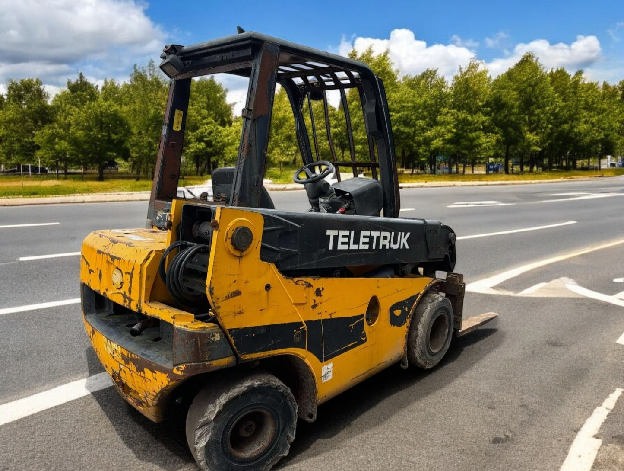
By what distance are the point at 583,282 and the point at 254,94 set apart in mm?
7203

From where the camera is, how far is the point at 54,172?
6319 centimetres

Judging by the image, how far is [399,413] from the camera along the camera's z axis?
12.1ft

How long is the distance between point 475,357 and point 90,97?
57.7 m

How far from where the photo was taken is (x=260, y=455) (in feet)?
9.40

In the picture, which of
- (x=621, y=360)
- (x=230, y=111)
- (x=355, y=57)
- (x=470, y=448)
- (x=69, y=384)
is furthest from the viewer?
(x=230, y=111)

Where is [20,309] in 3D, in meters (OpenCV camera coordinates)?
(-3.56, 0.90, 5.83)

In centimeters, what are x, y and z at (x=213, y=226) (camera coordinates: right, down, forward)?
(-51, -5, 251)

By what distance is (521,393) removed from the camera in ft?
13.4

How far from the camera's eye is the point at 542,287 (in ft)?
25.2

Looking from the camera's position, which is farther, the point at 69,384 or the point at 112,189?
the point at 112,189

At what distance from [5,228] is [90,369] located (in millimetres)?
8944

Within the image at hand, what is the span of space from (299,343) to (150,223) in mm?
1914

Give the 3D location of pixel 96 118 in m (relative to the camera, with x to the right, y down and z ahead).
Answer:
(-18.58, -10.07, 41.12)

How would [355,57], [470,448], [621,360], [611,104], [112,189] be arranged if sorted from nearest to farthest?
[470,448] < [621,360] < [112,189] < [355,57] < [611,104]

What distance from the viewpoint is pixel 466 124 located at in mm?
41906

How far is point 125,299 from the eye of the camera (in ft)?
10.1

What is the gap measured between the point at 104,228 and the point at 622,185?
121 feet

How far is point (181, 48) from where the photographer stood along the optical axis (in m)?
3.50

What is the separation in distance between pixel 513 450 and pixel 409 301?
52.4 inches

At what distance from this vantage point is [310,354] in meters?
3.06

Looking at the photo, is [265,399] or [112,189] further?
[112,189]

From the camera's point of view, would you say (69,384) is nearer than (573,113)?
Yes
